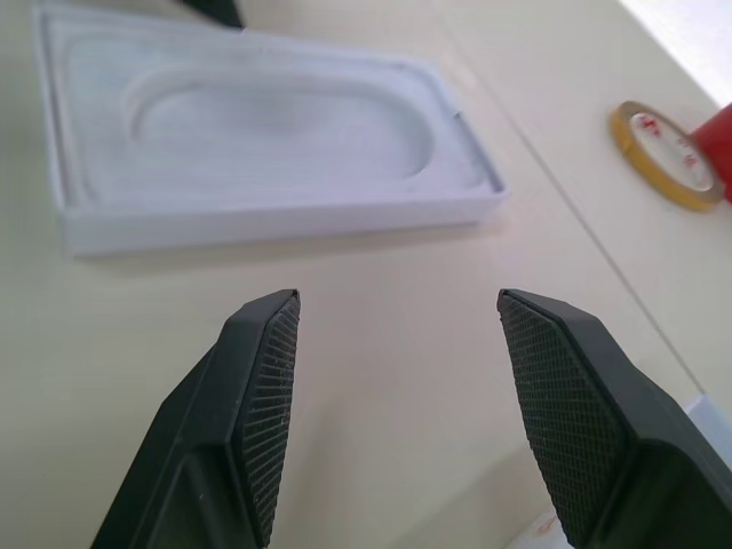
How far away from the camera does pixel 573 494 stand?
6.9 cm

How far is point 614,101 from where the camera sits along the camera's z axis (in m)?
0.388

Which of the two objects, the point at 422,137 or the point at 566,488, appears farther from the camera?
the point at 422,137

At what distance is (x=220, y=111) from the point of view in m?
0.187

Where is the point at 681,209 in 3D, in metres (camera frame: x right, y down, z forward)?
(0.235, -0.049, 0.328)

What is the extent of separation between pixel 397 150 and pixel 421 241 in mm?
54

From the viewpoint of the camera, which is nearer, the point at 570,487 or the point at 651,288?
the point at 570,487

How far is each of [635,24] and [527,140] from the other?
411mm

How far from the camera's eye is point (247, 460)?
6.1 centimetres

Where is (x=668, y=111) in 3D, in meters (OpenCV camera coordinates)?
(0.297, -0.159, 0.431)

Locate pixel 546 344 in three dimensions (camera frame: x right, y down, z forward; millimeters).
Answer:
(32, 12, 77)

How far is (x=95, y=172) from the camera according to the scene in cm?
14.6

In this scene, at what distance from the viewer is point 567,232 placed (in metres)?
0.251

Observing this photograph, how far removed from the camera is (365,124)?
0.224 meters

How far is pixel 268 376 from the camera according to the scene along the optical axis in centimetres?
7.1

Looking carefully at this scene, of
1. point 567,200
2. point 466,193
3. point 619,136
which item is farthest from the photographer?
point 619,136

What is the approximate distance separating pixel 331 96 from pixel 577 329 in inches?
7.38

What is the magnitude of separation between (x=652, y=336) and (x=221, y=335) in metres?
0.238

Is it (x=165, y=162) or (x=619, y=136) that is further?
(x=619, y=136)

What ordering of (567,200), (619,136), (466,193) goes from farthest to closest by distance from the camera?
1. (619,136)
2. (567,200)
3. (466,193)

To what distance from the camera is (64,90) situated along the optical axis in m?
0.154

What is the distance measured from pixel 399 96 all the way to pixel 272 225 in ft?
0.414

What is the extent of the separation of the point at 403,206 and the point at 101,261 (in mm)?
113
